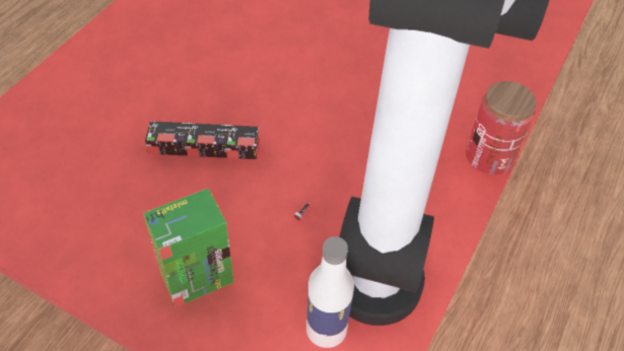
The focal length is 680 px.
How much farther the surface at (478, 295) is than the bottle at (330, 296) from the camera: 920 mm.
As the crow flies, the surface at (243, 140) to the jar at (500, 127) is 430 mm.
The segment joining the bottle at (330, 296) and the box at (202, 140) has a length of 421 mm.
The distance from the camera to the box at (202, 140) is 1170 mm.
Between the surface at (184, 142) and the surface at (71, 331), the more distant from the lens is the surface at (71, 331).
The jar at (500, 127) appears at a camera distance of 1092 mm.
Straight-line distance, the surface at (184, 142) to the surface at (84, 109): 230 mm.
